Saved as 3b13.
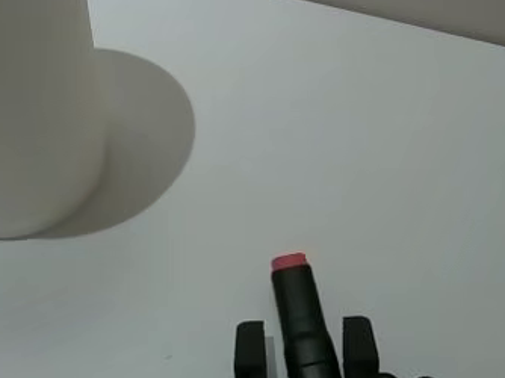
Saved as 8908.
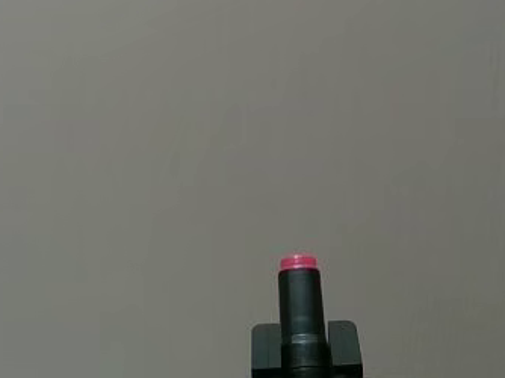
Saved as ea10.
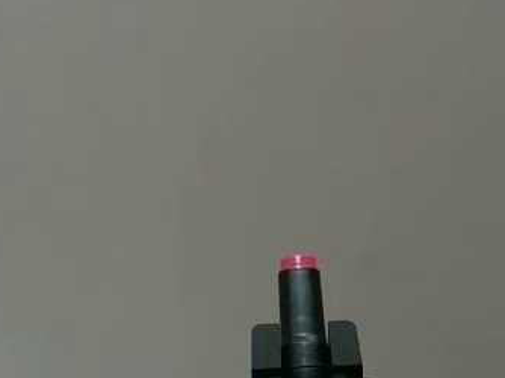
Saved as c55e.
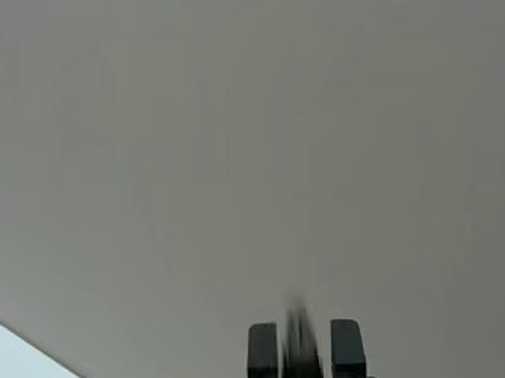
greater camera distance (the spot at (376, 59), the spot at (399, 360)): The spot at (399, 360)
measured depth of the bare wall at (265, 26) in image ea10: 21.5 centimeters
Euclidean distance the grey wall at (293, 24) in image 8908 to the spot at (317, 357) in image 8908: 19.3 centimeters
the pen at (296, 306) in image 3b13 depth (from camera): 16.4 centimeters
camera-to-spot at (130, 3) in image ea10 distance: 24.6 centimeters
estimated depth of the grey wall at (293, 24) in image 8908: 29.0 centimeters
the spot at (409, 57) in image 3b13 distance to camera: 25.0 centimeters
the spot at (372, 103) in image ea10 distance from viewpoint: 20.0 centimeters
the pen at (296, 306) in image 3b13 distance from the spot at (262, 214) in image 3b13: 5.1 centimeters
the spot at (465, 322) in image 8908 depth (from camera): 28.9 centimeters
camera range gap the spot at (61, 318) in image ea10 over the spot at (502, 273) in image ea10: 12.6 centimeters
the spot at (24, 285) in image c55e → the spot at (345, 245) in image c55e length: 29.3 centimeters
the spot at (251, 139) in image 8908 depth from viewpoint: 30.2 centimeters
